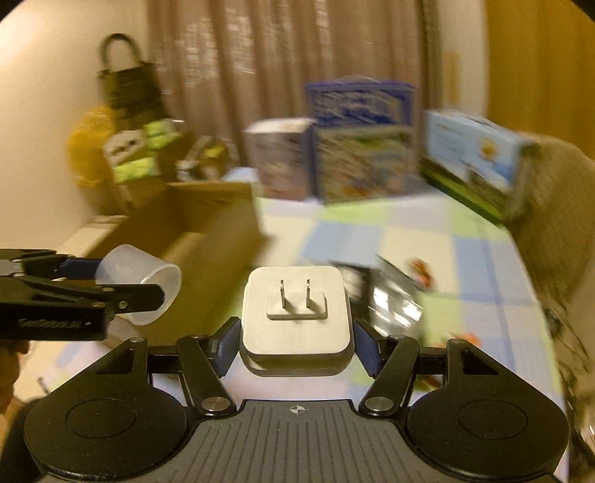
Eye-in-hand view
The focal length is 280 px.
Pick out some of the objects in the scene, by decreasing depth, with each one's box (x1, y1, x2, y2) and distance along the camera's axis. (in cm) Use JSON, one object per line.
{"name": "dark green bag", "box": [99, 33, 168, 130], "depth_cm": 147.0}
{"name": "beige cloth", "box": [148, 0, 441, 155], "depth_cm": 143.8}
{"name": "yellow plastic bag", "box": [67, 106, 116, 188], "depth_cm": 119.3}
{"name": "light blue box", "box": [425, 110, 537, 217], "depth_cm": 49.3}
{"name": "small orange toy", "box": [409, 258, 434, 290], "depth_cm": 42.3}
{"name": "brown cardboard box", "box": [87, 182, 263, 345], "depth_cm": 37.6}

